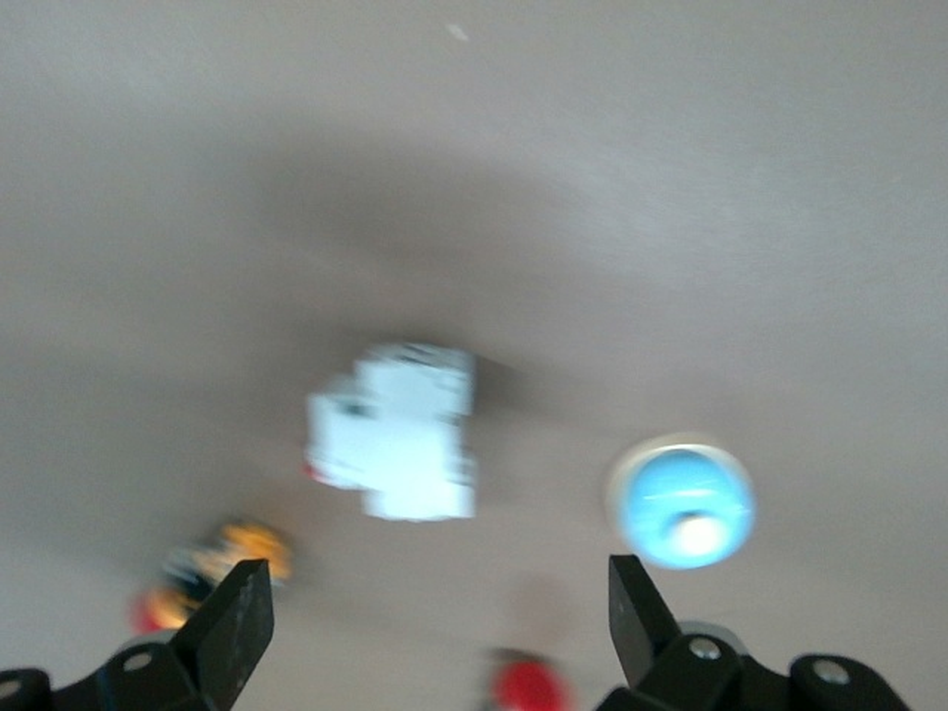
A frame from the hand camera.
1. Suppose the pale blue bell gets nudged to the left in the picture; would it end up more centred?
yes
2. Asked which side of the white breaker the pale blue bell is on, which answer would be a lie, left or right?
left
